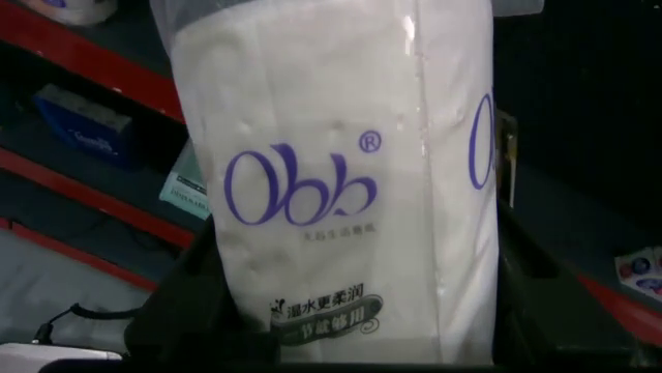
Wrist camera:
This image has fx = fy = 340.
How far off is point (563, 187) from whoever took this picture (inches)?
Answer:
21.2 inches
If I'm looking through this camera, how far away is point (136, 177) (inches)?
Answer:
28.0 inches
What's the distance to point (605, 181) from the camera position (inches)?
Answer:
21.1 inches
